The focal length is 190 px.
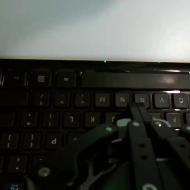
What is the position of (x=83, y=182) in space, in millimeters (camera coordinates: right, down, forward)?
(-5, 42, 94)

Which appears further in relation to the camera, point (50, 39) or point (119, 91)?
point (50, 39)

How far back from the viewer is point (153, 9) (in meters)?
0.234

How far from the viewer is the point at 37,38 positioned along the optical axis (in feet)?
0.721

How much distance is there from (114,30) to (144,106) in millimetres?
109

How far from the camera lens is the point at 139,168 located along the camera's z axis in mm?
79

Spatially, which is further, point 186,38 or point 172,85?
point 186,38

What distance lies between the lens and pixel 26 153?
0.169 m

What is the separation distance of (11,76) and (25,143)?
0.218ft

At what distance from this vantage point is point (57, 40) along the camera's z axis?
22.0 cm

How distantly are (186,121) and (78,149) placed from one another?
0.121m

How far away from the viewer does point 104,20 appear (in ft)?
0.749

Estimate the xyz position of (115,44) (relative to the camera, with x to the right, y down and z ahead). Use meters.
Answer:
(0.023, -0.057, 0.220)

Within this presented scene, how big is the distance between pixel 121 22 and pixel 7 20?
5.22 inches

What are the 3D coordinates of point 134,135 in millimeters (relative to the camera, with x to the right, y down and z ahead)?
(23, 23, 110)

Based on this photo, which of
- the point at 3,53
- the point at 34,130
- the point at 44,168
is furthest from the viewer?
the point at 3,53

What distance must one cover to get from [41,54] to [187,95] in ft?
0.517

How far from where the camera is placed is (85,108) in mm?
182

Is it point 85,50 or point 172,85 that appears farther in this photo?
point 85,50

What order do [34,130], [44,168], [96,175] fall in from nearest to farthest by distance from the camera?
1. [44,168]
2. [96,175]
3. [34,130]

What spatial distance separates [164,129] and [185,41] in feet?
0.477

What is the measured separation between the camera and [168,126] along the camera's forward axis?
0.412ft

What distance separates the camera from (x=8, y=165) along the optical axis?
16.5 centimetres
